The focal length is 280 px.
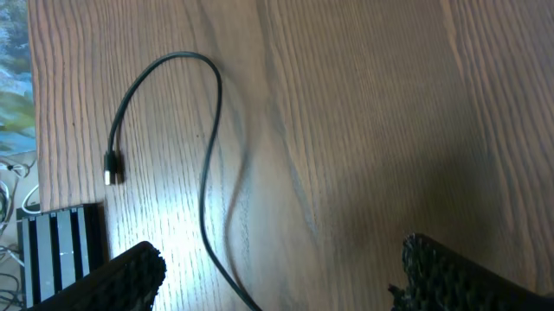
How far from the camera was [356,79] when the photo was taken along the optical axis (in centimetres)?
28.7

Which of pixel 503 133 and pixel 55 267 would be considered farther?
pixel 503 133

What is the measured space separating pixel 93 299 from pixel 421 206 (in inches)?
10.53

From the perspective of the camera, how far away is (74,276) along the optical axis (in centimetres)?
6.6

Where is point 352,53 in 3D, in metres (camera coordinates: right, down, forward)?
(0.077, -0.107, 0.292)

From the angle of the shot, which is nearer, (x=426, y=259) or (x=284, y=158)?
(x=426, y=259)

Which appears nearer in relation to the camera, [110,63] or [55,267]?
[55,267]

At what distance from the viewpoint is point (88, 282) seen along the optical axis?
7.1 cm

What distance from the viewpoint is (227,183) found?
10.83 inches

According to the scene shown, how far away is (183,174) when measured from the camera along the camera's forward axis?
0.278 m

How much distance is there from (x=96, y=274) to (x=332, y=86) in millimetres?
258

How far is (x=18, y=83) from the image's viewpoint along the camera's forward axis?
698mm

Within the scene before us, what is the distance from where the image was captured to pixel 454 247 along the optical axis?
0.850 ft

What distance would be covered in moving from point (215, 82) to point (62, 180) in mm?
183

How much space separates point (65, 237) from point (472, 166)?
1.272 ft

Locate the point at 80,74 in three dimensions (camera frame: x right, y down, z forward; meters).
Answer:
(-0.212, -0.087, 0.298)

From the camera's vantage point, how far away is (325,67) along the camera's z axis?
0.291 metres
